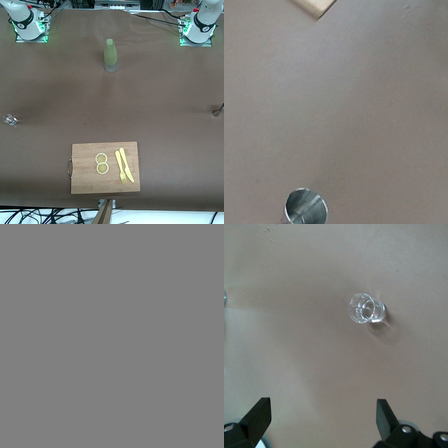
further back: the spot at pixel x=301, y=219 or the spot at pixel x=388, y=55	The spot at pixel x=388, y=55
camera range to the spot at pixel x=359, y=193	61.1 centimetres
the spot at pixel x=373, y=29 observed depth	87.8 centimetres
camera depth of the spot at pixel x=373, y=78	78.4 centimetres
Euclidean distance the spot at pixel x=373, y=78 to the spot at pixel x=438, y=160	19.1 centimetres
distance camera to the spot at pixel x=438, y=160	73.8 centimetres
